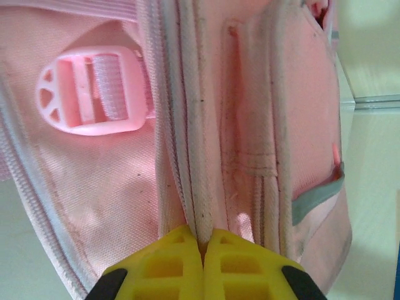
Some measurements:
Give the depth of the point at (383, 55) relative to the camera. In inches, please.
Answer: 22 inches
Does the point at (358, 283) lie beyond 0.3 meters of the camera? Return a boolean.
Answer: True
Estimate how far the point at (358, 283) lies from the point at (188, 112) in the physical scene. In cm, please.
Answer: 72 centimeters
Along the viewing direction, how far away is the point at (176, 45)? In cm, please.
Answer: 8 centimeters
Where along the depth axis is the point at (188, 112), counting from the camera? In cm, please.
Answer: 8 centimeters
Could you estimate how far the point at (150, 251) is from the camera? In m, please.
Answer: 0.07 meters
